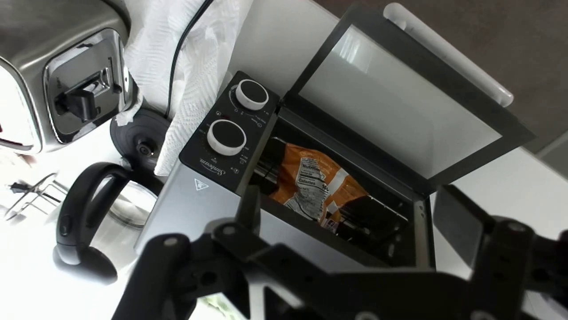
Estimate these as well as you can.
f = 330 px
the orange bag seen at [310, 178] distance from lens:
42cm.
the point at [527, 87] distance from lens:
120cm.
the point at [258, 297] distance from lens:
10cm.
